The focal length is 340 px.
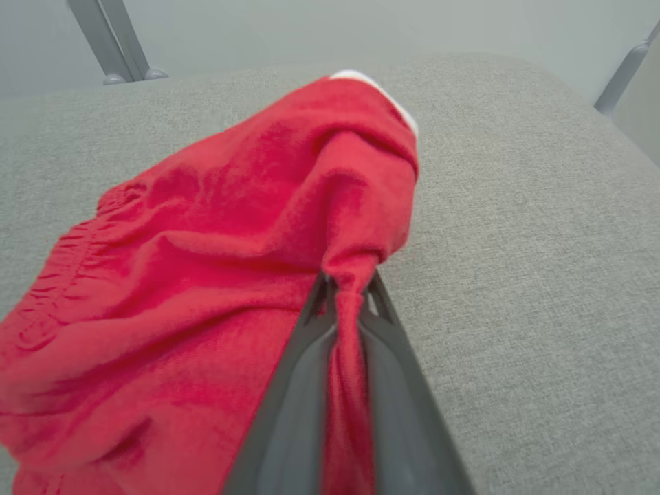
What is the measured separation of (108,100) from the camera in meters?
0.288

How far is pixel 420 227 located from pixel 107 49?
23.63 inches

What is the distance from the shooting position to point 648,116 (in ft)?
2.340

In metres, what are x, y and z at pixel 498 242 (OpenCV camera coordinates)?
(0.099, -0.003, 0.199)

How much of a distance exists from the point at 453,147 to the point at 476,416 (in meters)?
0.181

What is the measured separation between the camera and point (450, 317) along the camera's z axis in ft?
0.561

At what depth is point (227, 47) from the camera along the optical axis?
0.553m

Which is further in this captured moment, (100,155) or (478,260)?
(100,155)

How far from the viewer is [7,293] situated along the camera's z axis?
171 millimetres

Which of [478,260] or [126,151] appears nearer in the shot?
[478,260]

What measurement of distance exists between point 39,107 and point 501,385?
39.4 centimetres

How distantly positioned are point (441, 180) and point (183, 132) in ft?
0.618

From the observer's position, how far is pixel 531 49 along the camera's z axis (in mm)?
636

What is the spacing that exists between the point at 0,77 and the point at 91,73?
141mm

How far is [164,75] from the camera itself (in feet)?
1.868

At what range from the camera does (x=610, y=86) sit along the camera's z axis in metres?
0.721

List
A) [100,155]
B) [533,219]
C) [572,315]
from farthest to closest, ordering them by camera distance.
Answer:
[100,155] > [533,219] > [572,315]

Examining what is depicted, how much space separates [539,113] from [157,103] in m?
0.322

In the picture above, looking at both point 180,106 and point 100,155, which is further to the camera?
point 180,106

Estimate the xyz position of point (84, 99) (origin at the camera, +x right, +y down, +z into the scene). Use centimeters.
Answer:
(-21.5, -13.0, 29.3)

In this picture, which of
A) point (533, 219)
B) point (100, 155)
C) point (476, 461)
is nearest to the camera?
point (476, 461)

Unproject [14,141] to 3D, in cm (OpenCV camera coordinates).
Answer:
(-23.5, -7.9, 24.7)

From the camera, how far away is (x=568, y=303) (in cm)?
17.8
